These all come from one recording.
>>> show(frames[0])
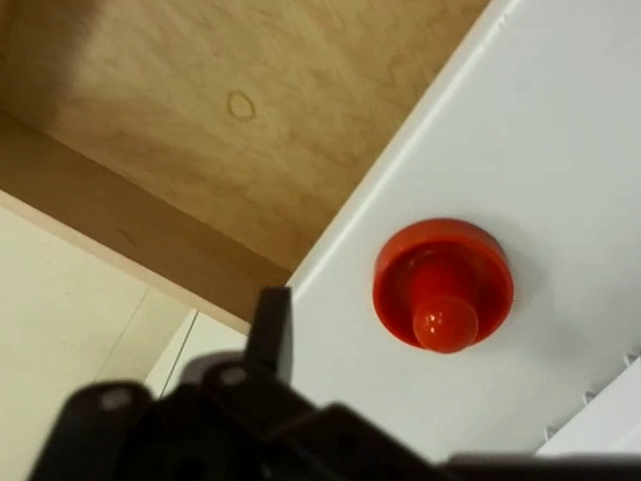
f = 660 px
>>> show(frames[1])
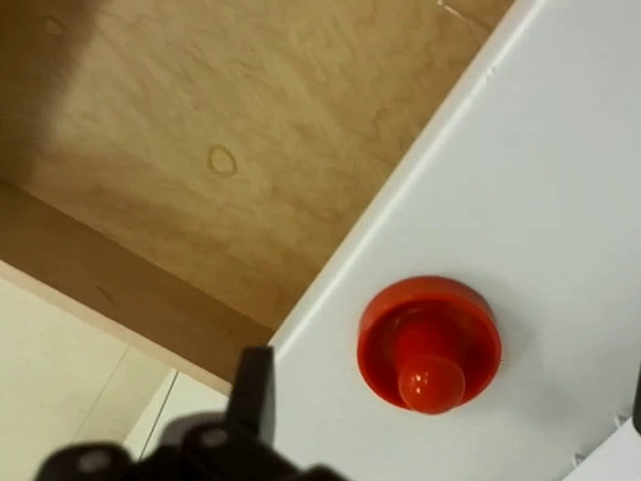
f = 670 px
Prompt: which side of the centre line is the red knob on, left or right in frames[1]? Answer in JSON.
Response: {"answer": "right"}

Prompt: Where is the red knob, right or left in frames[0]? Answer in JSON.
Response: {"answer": "right"}

